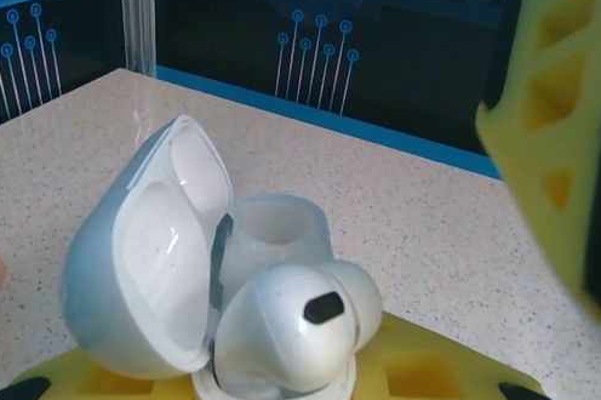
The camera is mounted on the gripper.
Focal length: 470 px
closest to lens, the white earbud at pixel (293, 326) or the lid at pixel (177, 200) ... the white earbud
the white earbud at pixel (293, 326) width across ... 0.6 inches
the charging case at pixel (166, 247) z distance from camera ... 2.4 inches
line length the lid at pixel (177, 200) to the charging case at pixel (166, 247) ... 0.5 inches
